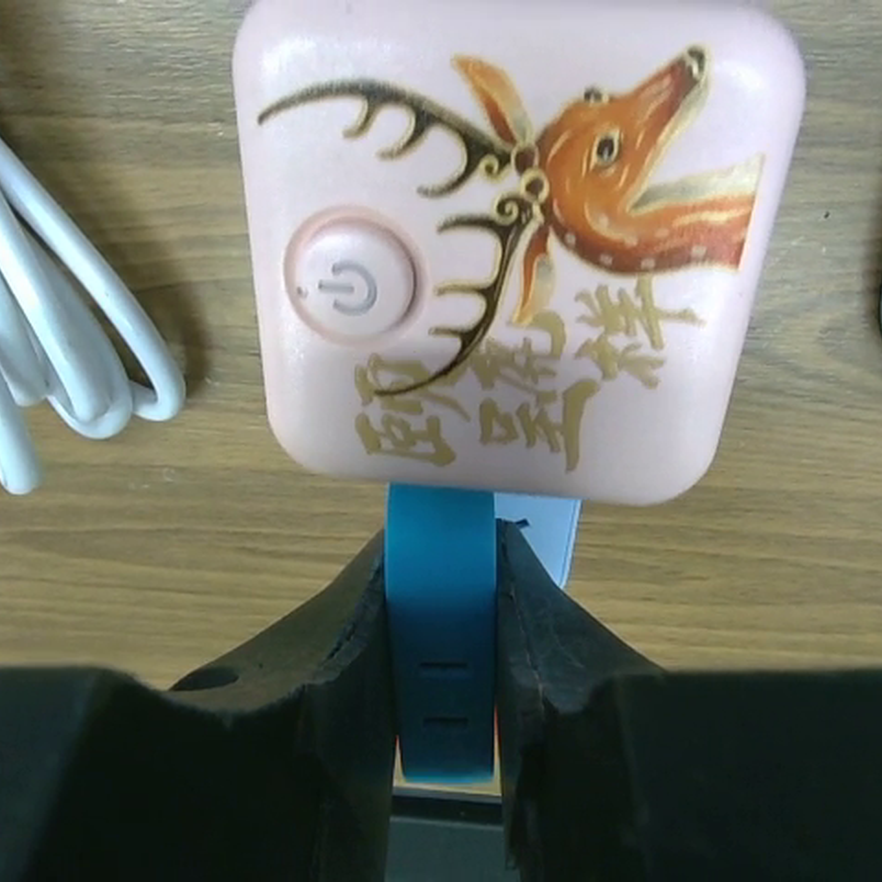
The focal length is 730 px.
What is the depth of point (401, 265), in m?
0.077
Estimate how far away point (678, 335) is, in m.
0.077
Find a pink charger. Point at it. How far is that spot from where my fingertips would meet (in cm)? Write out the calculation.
Where the fingertips would meet: at (450, 540), depth ≈ 14.9 cm
Pink charger: at (515, 201), depth ≈ 7.3 cm
Ahead = object depth − fingertip depth = 7.3 − 14.9 = -7.6 cm
Right of the fingertips ≈ 0.9 cm
Down from the fingertips ≈ -4.4 cm
Total distance = √(ahead² + right² + down²) = √((-7.6)² + 0.9² + (-4.4)²) = 8.8 cm
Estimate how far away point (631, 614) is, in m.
0.216
